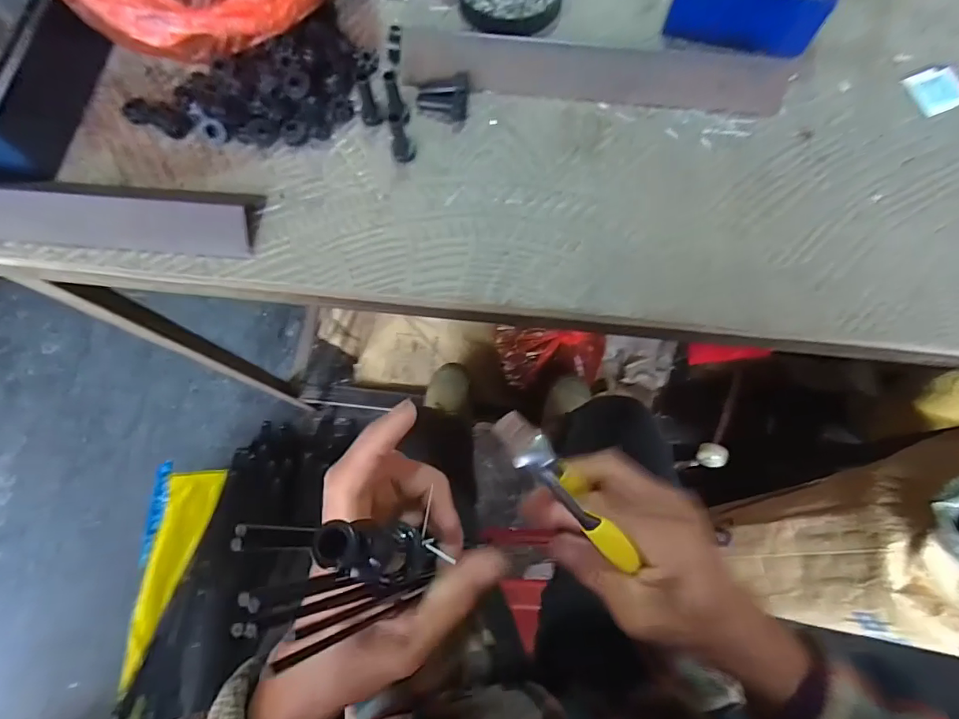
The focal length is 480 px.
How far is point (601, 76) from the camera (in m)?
0.364
